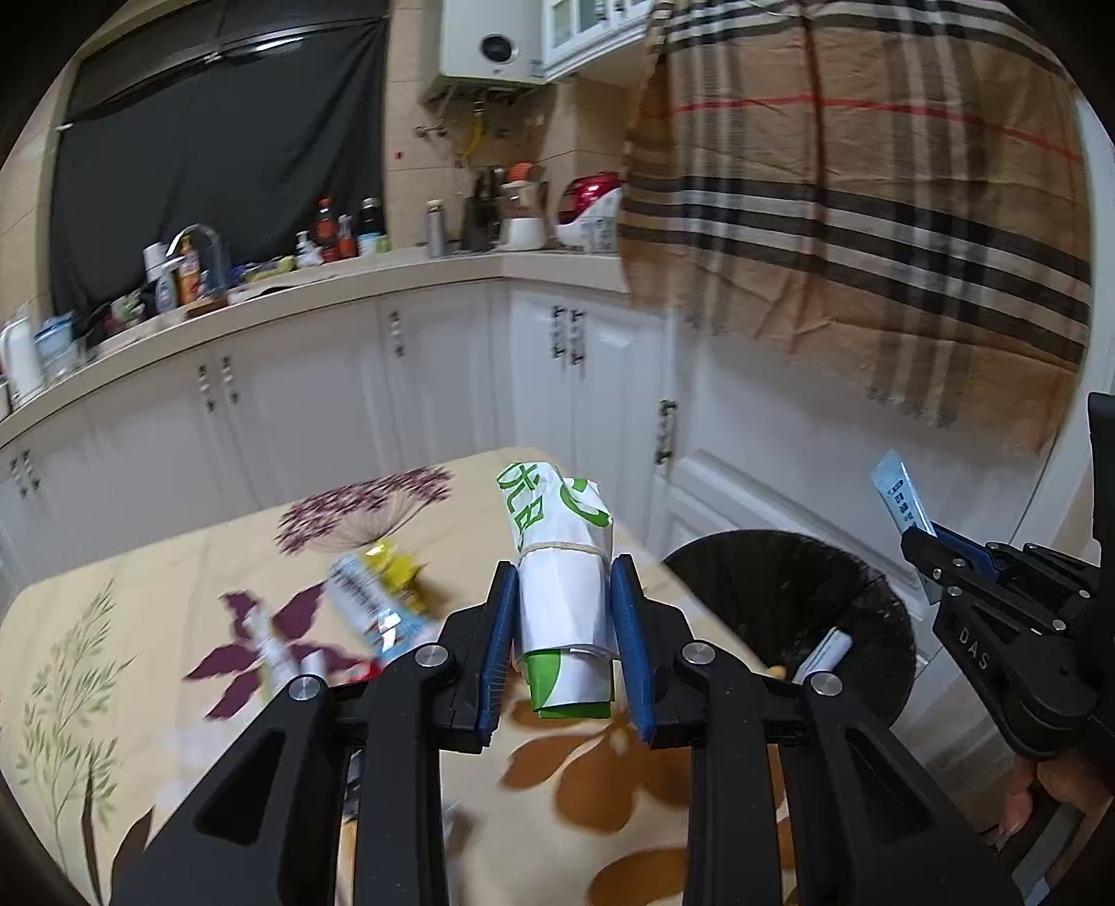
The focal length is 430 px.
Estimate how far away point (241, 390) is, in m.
0.80
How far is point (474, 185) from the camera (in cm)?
117.1
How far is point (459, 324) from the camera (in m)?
1.05
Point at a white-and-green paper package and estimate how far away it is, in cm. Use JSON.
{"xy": [559, 517], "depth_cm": 12.6}
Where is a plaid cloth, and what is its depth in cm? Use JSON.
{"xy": [857, 187], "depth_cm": 27.6}
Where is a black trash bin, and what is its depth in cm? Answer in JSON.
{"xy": [780, 589], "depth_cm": 42.5}
